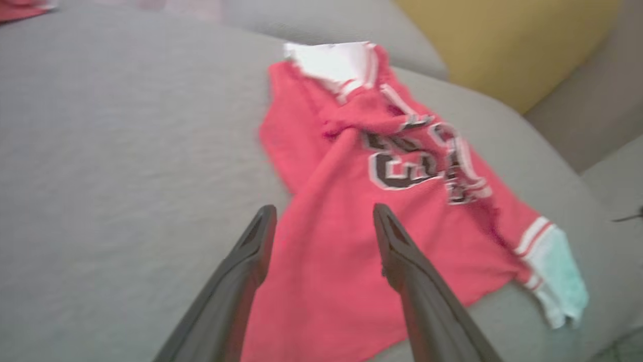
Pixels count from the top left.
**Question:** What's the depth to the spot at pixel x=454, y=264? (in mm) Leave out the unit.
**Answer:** 211

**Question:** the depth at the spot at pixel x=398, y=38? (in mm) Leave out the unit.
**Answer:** 651

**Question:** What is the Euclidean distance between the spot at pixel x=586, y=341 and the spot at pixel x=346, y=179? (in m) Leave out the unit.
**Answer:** 0.326

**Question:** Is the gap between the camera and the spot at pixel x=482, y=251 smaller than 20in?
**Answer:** Yes

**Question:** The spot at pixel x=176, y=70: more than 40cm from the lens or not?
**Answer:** No

